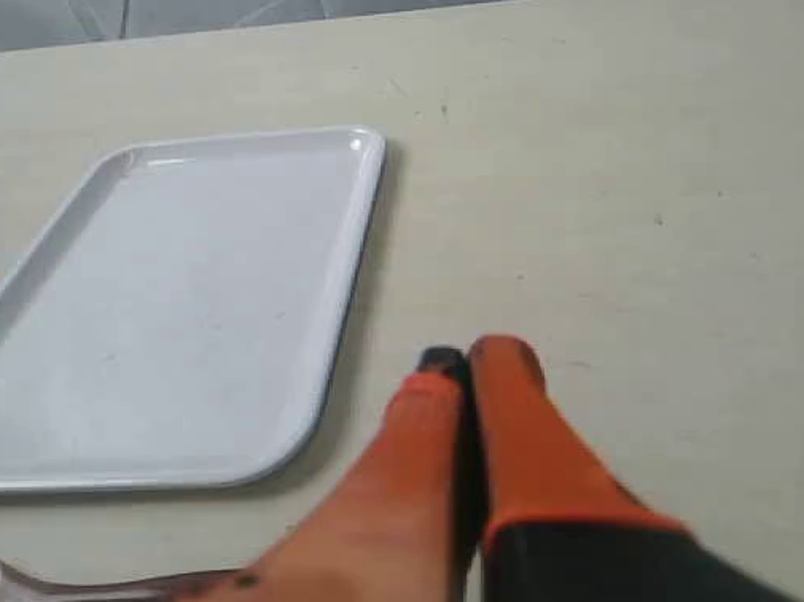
From the camera's view, if the gripper moved a little leftward, would the space between it and the spoon near <50, 586> get larger or smaller?
Options: smaller | larger
smaller
Which side of the image centre has room free of the spoon near <50, 586>, right or left?
Options: right | left
right
